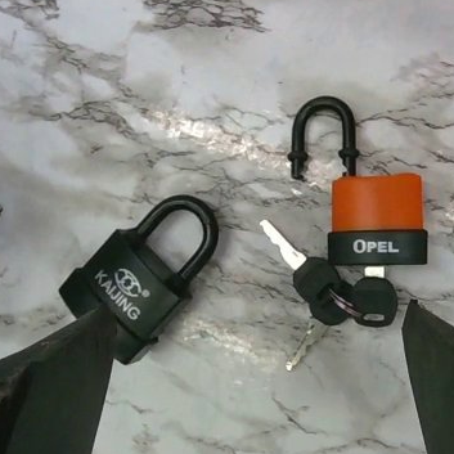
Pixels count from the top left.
**Question:** Numbering the items starting from the image's left edge, which gets number 1, the key seen at (317, 329) or the black padlock?
**Answer:** the black padlock

**Question:** Would the left-right distance between the key seen at (317, 329) and the black padlock start shrinking if the key seen at (317, 329) rolled toward the left of the picture?
**Answer:** yes

